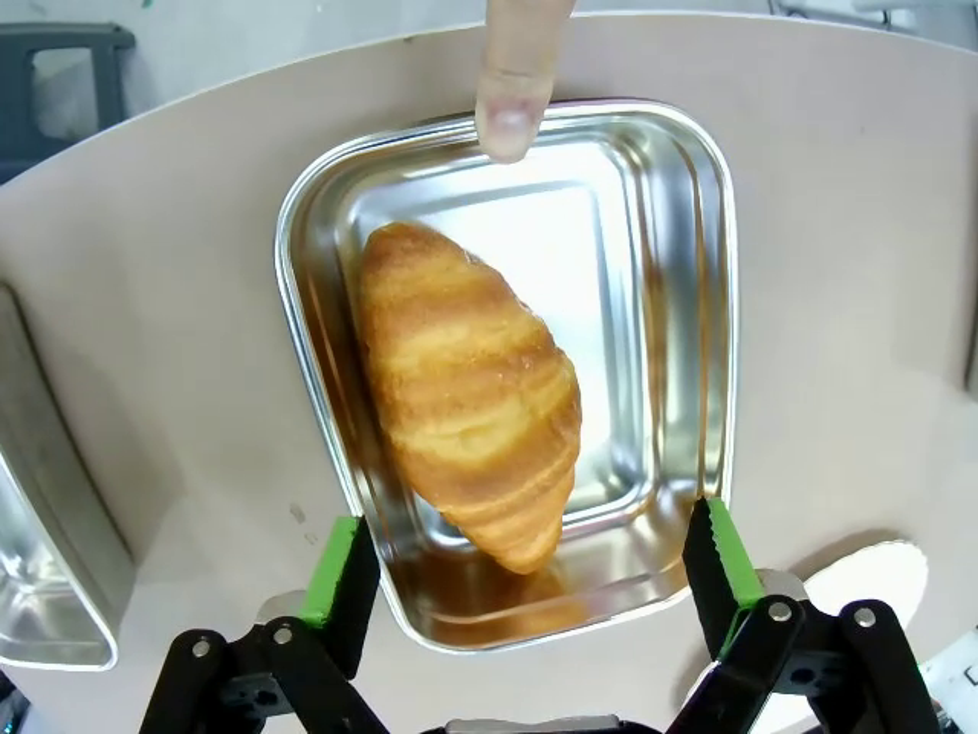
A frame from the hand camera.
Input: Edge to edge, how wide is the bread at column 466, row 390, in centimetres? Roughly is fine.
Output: 7 centimetres or so.
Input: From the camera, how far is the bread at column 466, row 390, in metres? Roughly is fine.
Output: The bread at column 466, row 390 sits about 0.17 metres away.
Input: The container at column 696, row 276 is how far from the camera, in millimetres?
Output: I'd estimate 167 millimetres.
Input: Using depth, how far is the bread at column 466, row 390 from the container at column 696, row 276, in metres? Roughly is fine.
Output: About 0.08 metres apart.
